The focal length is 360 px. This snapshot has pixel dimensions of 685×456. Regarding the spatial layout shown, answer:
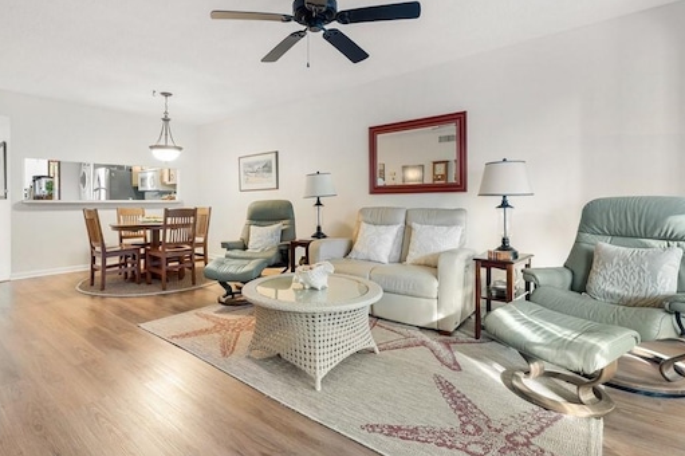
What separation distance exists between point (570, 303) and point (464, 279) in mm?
748

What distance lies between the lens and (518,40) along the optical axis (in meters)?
3.37

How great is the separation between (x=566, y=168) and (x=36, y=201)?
6.34m

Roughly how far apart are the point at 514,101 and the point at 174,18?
3.06 metres

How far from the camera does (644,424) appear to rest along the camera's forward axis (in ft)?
6.29

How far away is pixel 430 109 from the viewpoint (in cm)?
395

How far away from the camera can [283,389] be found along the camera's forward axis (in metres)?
2.09

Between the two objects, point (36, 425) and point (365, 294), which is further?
point (365, 294)

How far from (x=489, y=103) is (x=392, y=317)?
225 centimetres

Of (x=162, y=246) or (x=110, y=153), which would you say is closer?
(x=162, y=246)

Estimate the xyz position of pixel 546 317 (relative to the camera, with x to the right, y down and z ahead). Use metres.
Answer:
(1.18, 0.51, 2.28)

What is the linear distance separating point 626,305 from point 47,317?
4508 mm

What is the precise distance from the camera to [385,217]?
3.84m

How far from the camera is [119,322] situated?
3.08 metres

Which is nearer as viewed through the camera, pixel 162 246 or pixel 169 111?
pixel 162 246

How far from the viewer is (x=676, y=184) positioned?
292 cm

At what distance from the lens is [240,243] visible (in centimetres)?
435

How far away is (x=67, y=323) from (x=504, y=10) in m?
4.39

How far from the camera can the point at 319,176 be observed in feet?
13.6

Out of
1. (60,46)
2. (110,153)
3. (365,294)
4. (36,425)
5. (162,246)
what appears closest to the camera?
(36,425)

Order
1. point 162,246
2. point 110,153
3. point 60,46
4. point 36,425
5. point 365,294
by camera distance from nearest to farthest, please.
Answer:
point 36,425, point 365,294, point 60,46, point 162,246, point 110,153

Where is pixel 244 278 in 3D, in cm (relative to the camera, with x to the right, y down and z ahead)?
(-96, 48, 347)

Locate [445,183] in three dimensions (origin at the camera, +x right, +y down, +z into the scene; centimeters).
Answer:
(106, -48, 389)
